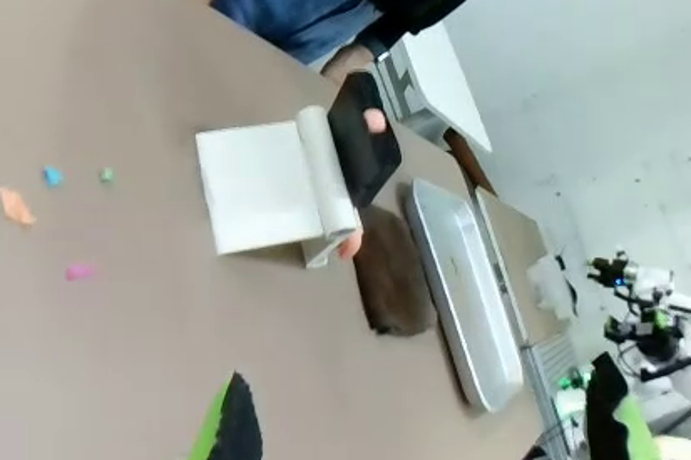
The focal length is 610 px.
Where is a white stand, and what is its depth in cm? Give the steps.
Location: (275, 186)
Opposite edges: (210, 212), (343, 179)
Span in pixels = √((343 − 210)² + (212 − 179)²) = 137 px
Real span ≈ 10.9 cm
Depth = focal length × real span / span in pixels = 610 × 10.9 / 137 = 48.5 cm
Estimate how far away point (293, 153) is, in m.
0.495
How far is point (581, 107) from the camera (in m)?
3.905
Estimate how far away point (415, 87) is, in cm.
135.0
